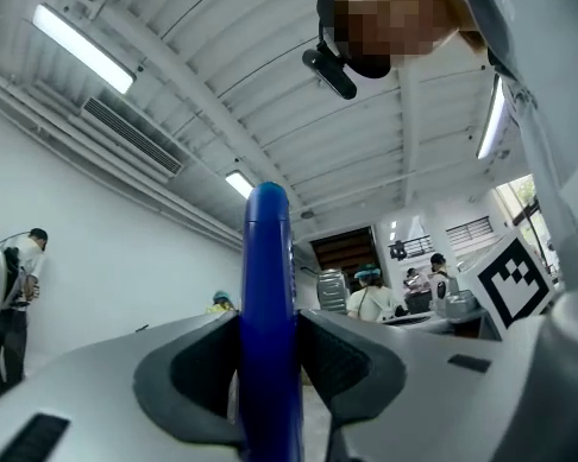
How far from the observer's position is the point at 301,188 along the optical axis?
265.3 cm

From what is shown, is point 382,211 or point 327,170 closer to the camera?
point 327,170

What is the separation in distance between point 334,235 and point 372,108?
8.931ft

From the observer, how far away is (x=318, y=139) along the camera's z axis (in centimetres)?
190.8

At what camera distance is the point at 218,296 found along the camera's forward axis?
1.850 metres

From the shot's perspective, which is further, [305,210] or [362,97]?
[305,210]

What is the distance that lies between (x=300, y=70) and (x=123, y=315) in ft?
10.159

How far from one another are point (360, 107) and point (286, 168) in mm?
1133

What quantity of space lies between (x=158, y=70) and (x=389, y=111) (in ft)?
7.472

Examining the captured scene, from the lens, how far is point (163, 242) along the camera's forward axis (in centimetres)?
218.0

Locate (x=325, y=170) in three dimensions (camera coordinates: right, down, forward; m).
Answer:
(0.501, -0.817, 2.358)

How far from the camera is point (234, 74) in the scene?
1187 millimetres

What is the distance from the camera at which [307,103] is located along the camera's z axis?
4.981 ft

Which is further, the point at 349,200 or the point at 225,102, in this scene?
the point at 349,200

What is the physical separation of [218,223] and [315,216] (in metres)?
1.794

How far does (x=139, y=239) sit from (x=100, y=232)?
0.512m

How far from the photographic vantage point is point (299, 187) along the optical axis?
2618 mm

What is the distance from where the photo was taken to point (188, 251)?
256.2cm

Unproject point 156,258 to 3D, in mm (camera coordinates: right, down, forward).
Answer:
(-1767, 387, 2021)

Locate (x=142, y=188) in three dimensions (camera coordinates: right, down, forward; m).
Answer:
(-1.767, -0.517, 1.719)

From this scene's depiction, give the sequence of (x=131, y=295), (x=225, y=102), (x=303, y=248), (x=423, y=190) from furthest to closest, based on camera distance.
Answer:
1. (x=303, y=248)
2. (x=423, y=190)
3. (x=131, y=295)
4. (x=225, y=102)

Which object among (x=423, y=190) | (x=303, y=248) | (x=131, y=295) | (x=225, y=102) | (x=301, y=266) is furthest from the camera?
(x=301, y=266)

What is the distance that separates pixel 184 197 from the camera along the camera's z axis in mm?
2551
